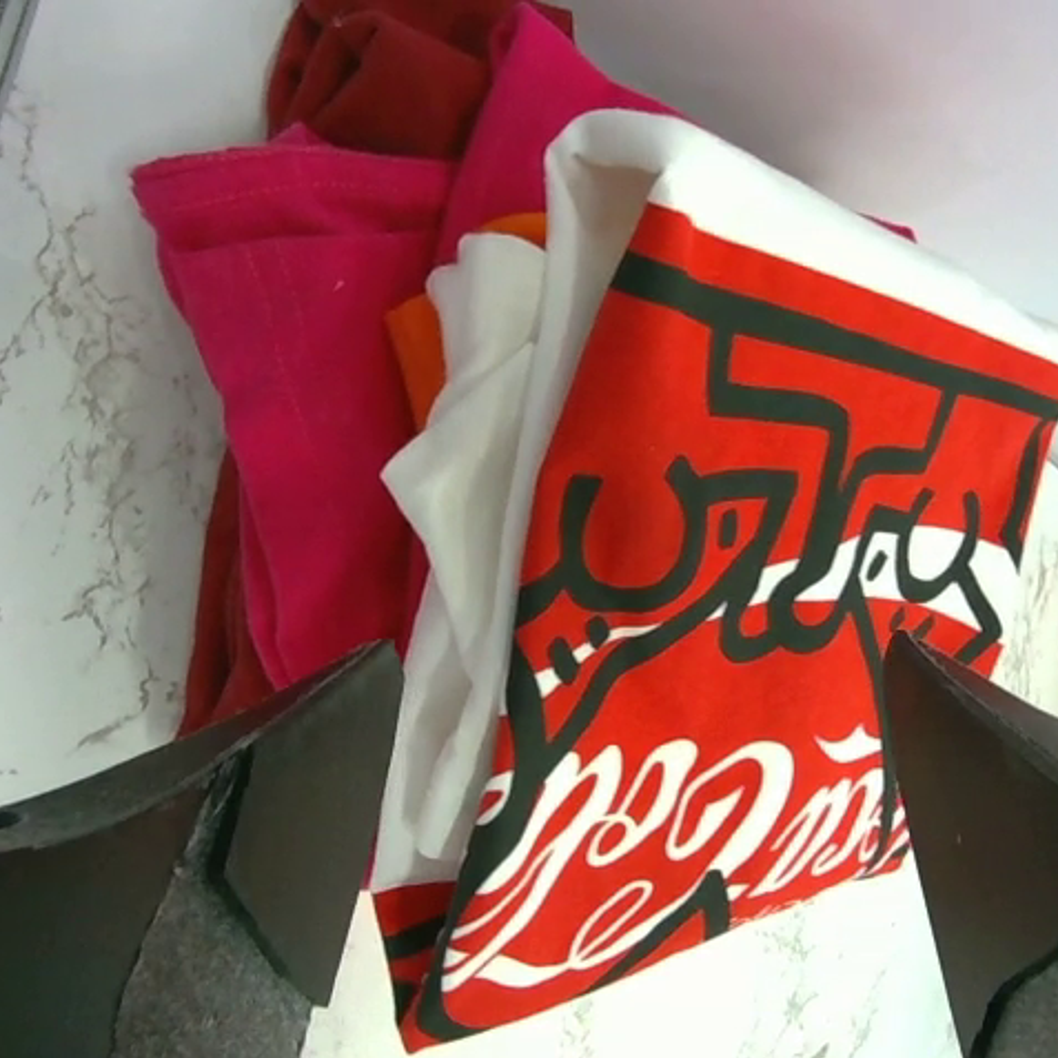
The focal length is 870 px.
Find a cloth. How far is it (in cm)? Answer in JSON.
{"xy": [382, 76], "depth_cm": 20.7}
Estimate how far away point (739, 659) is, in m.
0.221
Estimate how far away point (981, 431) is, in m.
0.253
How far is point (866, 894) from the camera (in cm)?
51.7
